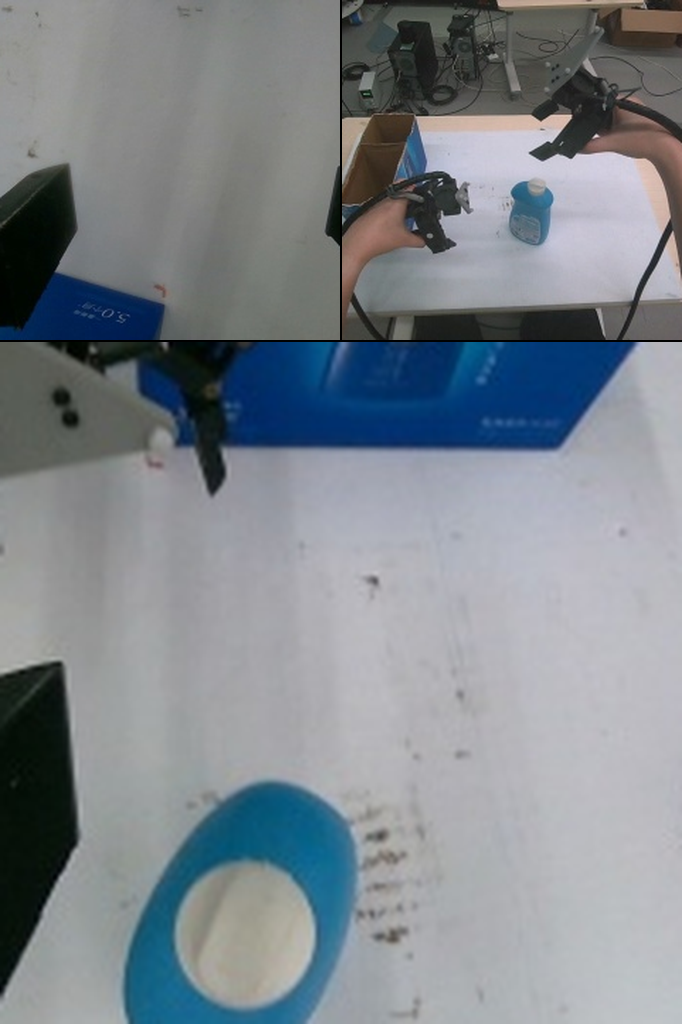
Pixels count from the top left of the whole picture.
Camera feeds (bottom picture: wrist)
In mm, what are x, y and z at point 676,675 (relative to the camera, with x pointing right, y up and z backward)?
(180, 4, -463)

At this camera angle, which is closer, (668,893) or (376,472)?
(668,893)

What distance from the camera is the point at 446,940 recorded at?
39.1cm

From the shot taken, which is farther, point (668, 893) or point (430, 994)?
point (668, 893)

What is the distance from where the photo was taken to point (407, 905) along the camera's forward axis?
394 mm

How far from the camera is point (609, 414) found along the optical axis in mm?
521

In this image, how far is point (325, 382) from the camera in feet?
1.380

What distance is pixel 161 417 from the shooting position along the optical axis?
20.7cm

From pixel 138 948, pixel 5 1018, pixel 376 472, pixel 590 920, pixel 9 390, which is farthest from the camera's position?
pixel 376 472

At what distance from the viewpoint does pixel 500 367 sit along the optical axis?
16.63 inches

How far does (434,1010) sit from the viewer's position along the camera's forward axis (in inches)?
14.94

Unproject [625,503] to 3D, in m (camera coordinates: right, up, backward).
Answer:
(0.165, 0.105, -0.499)

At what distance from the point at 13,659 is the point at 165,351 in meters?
0.196

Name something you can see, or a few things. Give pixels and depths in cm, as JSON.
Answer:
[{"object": "bottle", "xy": [239, 924], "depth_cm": 19.0}]

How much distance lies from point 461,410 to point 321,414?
0.249 feet

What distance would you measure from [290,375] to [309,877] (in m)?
0.280

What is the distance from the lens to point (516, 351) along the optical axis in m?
0.413

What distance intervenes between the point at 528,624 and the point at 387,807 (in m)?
0.129
